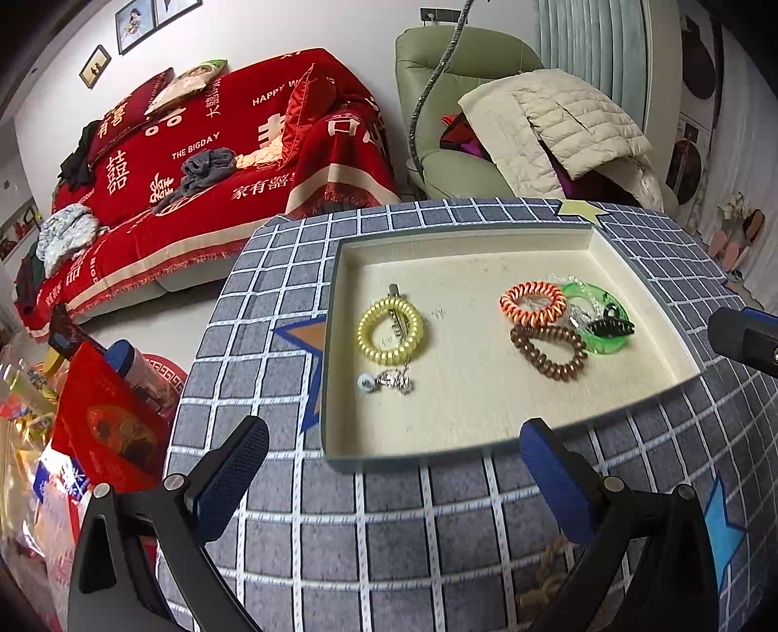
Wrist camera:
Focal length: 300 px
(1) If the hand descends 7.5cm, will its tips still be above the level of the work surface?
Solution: No.
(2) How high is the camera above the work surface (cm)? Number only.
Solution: 17.8
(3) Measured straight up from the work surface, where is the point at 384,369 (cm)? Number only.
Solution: 0.0
